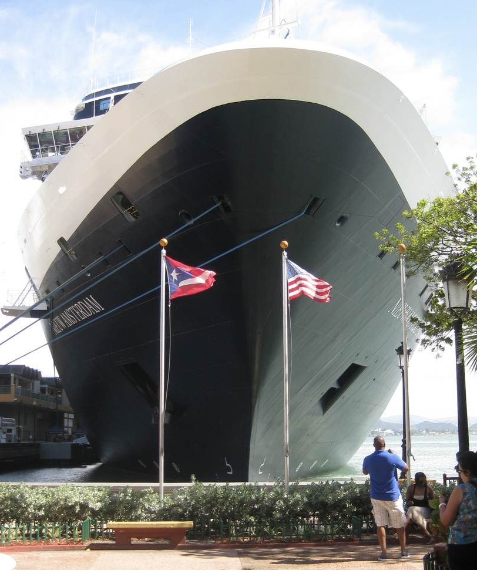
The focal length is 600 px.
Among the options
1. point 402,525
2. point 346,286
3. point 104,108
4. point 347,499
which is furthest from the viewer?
point 104,108

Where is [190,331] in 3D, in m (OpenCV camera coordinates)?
(-1.03, 0.99, 12.85)

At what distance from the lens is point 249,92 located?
1100cm

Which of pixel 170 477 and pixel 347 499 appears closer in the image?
pixel 347 499

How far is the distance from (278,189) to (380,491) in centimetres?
660

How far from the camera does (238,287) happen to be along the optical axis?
12197 millimetres

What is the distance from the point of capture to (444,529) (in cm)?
441

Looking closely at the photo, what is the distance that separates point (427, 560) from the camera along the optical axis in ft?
14.9

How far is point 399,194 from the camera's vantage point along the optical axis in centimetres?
1356

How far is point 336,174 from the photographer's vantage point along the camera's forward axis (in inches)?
466

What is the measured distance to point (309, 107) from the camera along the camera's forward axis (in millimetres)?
11158

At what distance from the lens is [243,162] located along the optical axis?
11.4 metres

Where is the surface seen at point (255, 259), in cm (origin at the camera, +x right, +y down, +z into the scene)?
(35, -52, 1203)

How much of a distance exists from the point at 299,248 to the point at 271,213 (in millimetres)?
977

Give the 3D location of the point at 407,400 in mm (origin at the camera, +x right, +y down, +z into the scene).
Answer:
(3128, 2135, 11052)

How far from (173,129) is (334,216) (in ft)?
12.0

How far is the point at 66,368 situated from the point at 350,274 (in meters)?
8.86

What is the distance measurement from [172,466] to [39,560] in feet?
23.3

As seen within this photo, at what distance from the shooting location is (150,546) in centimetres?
758

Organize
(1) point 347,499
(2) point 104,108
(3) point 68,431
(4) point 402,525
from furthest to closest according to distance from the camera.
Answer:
(3) point 68,431 → (2) point 104,108 → (1) point 347,499 → (4) point 402,525

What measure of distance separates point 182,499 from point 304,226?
5.95 m

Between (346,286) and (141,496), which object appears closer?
(141,496)

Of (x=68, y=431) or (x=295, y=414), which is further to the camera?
(x=68, y=431)
